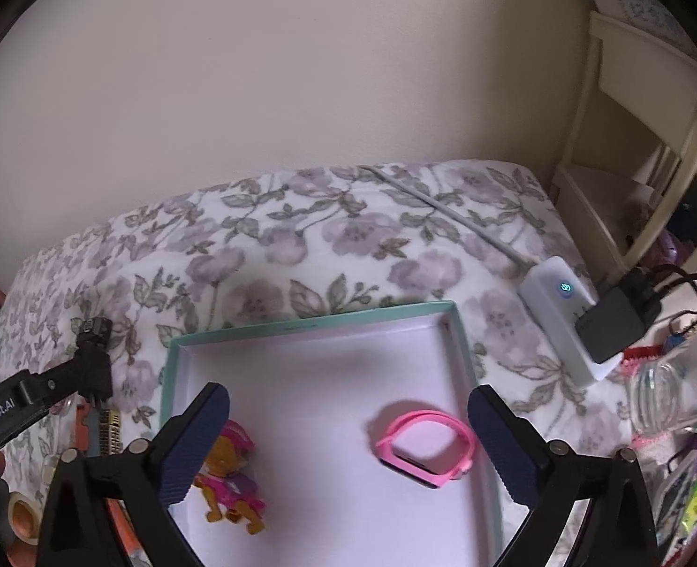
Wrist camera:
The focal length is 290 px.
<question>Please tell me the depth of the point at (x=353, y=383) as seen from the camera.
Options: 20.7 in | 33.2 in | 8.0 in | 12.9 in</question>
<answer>8.0 in</answer>
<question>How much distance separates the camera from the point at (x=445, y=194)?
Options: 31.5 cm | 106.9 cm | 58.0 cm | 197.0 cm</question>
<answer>31.5 cm</answer>
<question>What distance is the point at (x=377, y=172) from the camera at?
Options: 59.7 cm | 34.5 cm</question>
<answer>34.5 cm</answer>
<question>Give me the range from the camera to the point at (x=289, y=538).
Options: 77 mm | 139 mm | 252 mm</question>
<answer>139 mm</answer>
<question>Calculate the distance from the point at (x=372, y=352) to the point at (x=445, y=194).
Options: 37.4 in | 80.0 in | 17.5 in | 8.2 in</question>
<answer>8.2 in</answer>
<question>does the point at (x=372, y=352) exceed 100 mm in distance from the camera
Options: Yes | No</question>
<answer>Yes</answer>
